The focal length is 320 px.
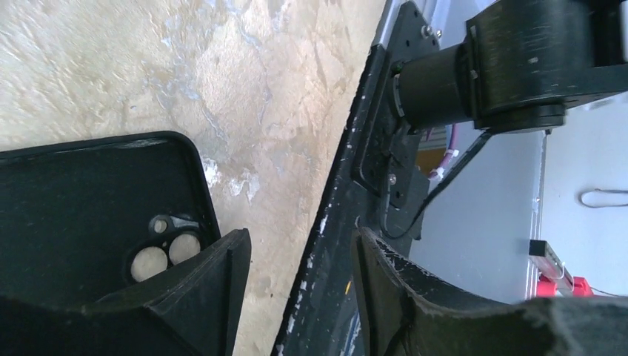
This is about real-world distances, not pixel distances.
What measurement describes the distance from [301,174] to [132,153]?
105mm

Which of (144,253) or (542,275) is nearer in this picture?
(144,253)

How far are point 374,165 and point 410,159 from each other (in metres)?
0.054

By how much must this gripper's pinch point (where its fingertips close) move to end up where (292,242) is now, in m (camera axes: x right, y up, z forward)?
(-0.009, -0.015, 0.063)

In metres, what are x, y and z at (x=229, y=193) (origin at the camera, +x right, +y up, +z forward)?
(-0.051, -0.007, 0.181)

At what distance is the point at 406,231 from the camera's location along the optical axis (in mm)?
292

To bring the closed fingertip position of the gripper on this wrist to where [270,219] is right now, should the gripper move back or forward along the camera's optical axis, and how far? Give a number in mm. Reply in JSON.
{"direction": "forward", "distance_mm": 52}

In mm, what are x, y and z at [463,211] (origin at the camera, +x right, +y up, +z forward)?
(181, -38, 398)

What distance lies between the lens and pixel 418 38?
1.046ft

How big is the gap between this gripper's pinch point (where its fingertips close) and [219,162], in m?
0.066

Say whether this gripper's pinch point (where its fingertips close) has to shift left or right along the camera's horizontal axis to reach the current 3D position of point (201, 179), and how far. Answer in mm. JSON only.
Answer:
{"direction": "left", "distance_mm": 54}

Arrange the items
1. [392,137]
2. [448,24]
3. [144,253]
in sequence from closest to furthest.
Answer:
[144,253], [392,137], [448,24]

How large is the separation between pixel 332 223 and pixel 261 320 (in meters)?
0.080

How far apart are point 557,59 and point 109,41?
237 mm

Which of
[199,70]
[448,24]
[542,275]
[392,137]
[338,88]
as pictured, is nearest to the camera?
[199,70]

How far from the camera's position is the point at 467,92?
9.15 inches

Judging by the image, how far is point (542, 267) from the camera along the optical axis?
608 mm

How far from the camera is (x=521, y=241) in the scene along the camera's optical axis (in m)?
0.563

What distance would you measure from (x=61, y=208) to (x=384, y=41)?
0.888ft

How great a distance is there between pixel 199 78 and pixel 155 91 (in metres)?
0.025

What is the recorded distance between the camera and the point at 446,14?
1.250 ft

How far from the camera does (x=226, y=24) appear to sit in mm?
183

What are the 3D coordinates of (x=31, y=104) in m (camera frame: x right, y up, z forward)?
(-0.112, 0.030, 0.123)

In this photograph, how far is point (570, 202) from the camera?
7.703 ft

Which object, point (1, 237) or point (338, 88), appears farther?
point (338, 88)

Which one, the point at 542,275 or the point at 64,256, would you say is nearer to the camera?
the point at 64,256

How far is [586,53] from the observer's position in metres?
0.183
